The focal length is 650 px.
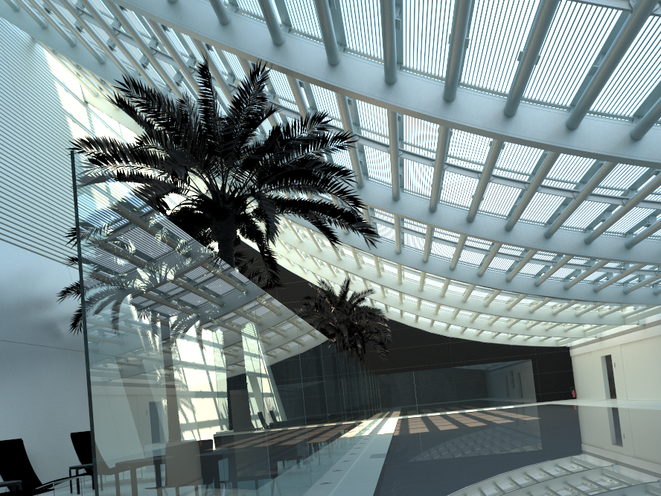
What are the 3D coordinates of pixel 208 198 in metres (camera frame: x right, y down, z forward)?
(-1.91, -0.75, 10.54)

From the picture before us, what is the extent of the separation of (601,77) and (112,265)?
7154mm

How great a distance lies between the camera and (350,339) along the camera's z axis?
37.4 meters

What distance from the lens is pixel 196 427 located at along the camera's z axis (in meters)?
4.66

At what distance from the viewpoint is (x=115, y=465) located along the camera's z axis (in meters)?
3.31

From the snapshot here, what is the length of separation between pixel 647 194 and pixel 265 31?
7.29 metres

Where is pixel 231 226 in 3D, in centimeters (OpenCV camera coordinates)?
(-164, -34, 1097)

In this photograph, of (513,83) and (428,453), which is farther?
(428,453)

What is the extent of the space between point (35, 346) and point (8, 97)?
302 inches

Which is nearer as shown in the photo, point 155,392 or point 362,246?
point 155,392

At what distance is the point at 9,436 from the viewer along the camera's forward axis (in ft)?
40.8

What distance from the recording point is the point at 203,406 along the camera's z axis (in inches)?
193

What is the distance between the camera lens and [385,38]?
943 cm

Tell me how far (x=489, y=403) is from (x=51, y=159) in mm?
27546

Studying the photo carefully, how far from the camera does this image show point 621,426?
15228 millimetres

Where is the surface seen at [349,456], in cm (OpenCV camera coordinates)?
(41, 460, 1386)

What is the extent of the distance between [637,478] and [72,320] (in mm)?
14236

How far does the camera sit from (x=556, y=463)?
375 inches

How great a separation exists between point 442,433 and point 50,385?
36.4 ft

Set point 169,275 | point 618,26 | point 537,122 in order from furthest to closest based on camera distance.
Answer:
point 537,122, point 618,26, point 169,275

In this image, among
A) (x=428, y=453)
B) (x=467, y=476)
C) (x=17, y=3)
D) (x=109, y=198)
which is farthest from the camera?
(x=17, y=3)

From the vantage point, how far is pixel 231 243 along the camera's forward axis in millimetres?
11032

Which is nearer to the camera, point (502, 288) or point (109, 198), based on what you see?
point (109, 198)
